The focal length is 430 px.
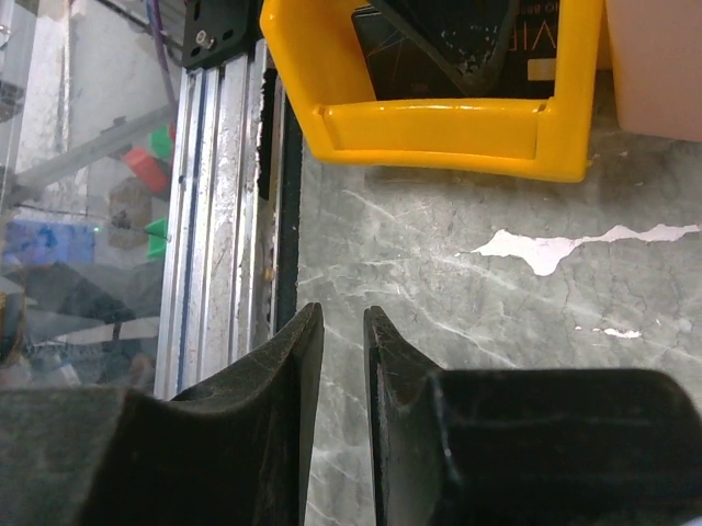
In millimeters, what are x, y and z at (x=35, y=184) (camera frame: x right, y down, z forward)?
(-372, -87, 491)

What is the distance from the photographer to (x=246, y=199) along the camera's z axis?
0.277m

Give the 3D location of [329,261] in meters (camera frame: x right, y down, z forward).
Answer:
(-0.016, 0.001, 0.232)

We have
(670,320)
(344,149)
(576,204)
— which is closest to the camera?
(670,320)

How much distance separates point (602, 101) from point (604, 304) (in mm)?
80

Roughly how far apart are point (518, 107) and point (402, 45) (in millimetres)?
72

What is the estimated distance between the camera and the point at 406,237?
8.23 inches

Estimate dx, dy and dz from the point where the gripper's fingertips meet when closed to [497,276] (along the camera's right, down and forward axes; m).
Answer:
(0.062, -0.010, 0.033)

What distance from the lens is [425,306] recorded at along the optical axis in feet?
0.652

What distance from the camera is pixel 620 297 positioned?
0.158 meters

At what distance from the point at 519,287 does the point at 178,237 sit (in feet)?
0.768

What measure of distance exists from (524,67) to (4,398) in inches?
7.51

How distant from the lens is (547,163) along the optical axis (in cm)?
14.7

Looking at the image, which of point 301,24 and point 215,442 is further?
point 301,24

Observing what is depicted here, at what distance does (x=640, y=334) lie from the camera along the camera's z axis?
0.153m

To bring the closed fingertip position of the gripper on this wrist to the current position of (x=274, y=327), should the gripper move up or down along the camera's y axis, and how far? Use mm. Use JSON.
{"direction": "down", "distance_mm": 24}

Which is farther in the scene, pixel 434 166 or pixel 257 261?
pixel 257 261

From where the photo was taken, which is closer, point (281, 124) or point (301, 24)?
point (301, 24)

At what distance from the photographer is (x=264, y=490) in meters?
0.065

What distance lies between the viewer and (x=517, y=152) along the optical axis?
5.95 inches

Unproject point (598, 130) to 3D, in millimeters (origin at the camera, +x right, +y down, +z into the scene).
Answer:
(95, -51, 169)

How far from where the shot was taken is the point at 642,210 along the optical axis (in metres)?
0.158

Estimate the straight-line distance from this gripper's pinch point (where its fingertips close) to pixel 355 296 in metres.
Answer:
0.070

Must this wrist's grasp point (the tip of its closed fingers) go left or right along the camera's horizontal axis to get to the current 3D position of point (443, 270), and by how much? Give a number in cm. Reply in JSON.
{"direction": "right", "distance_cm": 4.1}

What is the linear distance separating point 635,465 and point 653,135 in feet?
0.550

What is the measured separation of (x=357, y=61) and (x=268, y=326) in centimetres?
15.7

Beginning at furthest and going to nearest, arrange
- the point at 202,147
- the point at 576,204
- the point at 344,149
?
the point at 202,147 > the point at 344,149 > the point at 576,204
